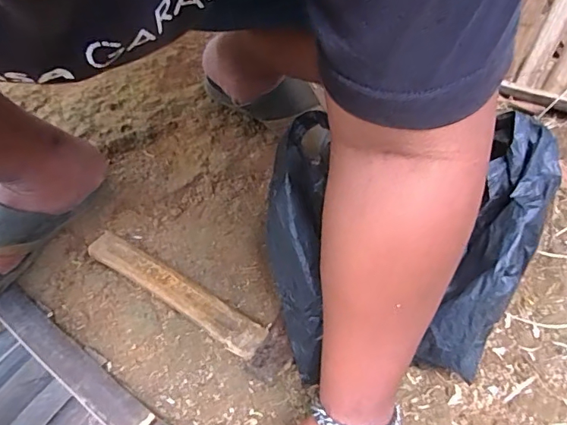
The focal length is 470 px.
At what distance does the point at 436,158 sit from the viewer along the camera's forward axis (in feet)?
0.807

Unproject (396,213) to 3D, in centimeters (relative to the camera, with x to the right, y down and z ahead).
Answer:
(6.2, 0.1, 26.1)

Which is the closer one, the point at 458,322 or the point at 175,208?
the point at 458,322

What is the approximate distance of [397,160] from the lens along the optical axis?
25.8 cm

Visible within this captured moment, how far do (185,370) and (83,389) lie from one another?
0.317 ft

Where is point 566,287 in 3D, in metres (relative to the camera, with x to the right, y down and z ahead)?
(0.307, 0.081, 0.514)

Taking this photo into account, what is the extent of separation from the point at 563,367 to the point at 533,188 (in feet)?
0.596

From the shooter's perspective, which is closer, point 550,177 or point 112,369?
point 550,177

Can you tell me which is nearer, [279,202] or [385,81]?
[385,81]

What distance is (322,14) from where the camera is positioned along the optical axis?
224mm

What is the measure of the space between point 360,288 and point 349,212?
49 mm

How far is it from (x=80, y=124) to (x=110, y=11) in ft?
1.714

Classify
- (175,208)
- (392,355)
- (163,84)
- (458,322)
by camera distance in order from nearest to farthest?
(392,355), (458,322), (175,208), (163,84)

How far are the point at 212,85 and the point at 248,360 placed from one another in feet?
1.391

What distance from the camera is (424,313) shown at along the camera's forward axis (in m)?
0.304

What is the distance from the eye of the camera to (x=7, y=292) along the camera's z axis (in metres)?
0.520

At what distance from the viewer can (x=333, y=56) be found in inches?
9.11

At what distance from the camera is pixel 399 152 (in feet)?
0.832

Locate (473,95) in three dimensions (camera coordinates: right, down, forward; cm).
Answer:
(9.1, -5.6, 22.8)

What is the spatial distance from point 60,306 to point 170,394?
17.0 centimetres

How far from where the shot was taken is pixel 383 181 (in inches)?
10.42

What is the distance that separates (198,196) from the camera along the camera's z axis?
24.72 inches

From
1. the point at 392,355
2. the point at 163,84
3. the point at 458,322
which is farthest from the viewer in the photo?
the point at 163,84
